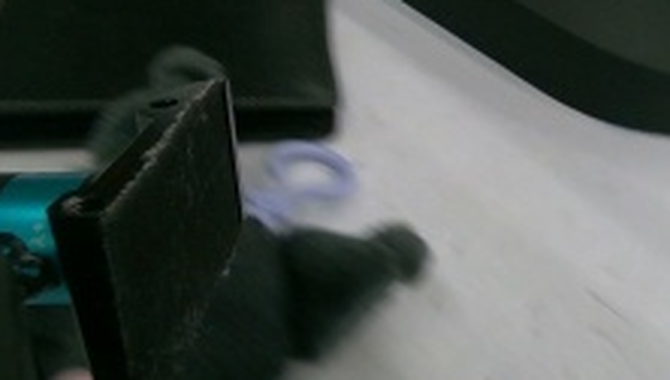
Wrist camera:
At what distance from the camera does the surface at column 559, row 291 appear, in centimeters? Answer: about 18.9 centimeters
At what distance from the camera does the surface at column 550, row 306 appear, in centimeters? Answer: about 18.6 centimeters
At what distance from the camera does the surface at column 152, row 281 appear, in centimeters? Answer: about 8.3 centimeters
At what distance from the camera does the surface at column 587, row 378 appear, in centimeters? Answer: about 17.3 centimeters
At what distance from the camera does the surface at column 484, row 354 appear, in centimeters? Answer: about 17.7 centimeters
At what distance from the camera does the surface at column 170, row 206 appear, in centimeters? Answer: about 8.8 centimeters
